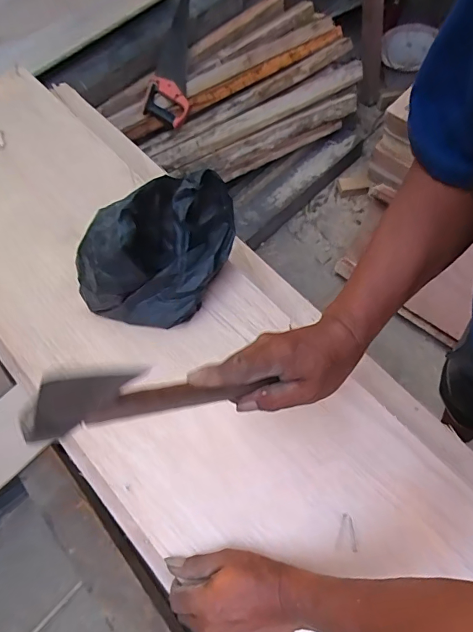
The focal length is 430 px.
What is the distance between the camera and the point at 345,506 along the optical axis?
0.471 meters

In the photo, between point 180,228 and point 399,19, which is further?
point 399,19

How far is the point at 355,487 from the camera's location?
0.477 metres

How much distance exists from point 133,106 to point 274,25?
1.810 ft

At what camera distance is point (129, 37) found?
132.8cm

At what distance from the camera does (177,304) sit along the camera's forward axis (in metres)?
0.568

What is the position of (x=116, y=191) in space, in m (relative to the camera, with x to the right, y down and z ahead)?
(-0.183, -0.191, 0.681)

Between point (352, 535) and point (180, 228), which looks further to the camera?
point (180, 228)

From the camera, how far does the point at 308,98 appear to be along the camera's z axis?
142.8 cm

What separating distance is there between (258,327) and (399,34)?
1.729 metres

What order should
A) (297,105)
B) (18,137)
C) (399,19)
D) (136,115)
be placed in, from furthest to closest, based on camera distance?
1. (399,19)
2. (297,105)
3. (136,115)
4. (18,137)

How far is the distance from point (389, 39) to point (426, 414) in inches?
65.60

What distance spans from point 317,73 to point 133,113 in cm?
60.7

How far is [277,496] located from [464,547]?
0.673 ft

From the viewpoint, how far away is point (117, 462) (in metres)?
0.515

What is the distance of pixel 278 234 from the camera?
60.48 inches

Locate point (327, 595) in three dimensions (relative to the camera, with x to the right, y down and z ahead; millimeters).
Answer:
(80, 243, 357)

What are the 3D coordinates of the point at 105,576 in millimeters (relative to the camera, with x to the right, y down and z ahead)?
(-309, 616, 990)

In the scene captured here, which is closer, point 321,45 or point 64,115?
point 64,115

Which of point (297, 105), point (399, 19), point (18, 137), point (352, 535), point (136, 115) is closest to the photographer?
point (352, 535)

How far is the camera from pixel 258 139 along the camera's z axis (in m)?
1.409

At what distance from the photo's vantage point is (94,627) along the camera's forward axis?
1.045m

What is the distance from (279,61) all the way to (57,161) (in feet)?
3.226
